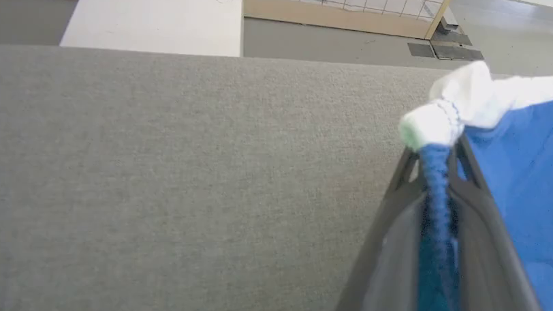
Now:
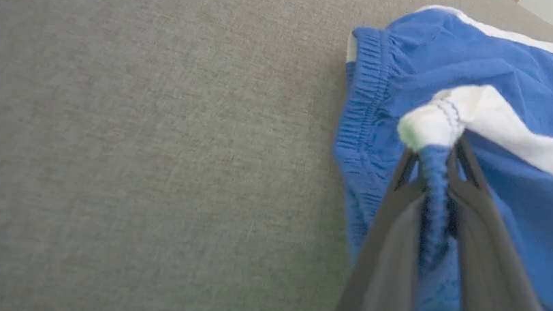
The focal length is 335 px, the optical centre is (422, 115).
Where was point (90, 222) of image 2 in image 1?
out of view
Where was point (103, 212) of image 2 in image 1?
out of view
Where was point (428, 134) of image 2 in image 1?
moved
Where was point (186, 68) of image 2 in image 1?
out of view
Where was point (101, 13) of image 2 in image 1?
out of view
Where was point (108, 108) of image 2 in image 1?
out of view
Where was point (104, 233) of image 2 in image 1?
out of view
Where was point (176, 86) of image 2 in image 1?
out of view
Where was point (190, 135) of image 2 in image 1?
out of view
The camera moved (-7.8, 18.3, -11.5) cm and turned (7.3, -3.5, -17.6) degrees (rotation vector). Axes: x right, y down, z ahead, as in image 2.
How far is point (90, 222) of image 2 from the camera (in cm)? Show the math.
Match in image 1: out of view, so can't triangulate
Estimated depth ≈ 11.7 cm
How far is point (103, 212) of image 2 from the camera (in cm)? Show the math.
Match in image 1: out of view, so can't triangulate
Estimated depth ≈ 12.1 cm
